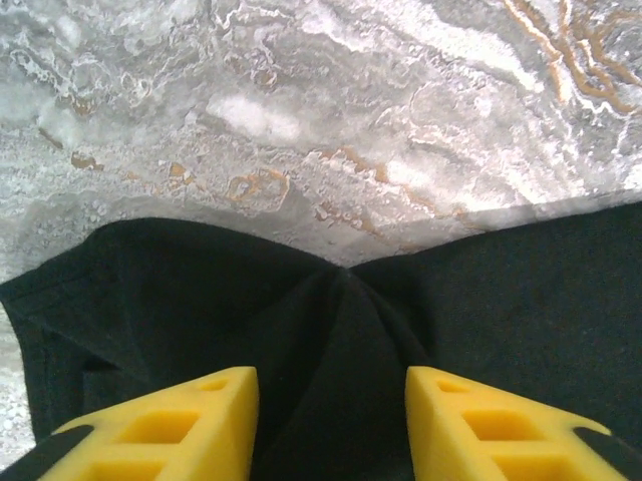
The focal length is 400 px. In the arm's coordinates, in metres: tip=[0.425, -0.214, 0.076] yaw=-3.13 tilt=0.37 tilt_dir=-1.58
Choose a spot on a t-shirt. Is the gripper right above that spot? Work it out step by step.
T-shirt: at (522, 291)
Where the gripper would land: (330, 356)
Offset right in the picture ~ 0.067 m
Offset up in the picture ~ 0.013 m
Picture right, in the arm's axes = (cos(yaw), sin(yaw)) = (cos(-3.13), sin(-3.13)) = (-1.000, -0.012)
Picture up, in the arm's axes = (-sin(yaw), cos(yaw)) = (0.012, -1.000)
Move = offset right * picture right + offset up * picture up = 0.067 * (-1.000, -0.012) + 0.013 * (0.012, -1.000) = (-0.067, -0.014) m
Goal = tip + move = (0.425, -0.214) + (-0.067, -0.014) = (0.358, -0.228) m
Distance to move = sqrt((-0.067)**2 + (-0.014)**2) = 0.068 m
Lined up (within 0.02 m)? 0.068 >= 0.02, so no
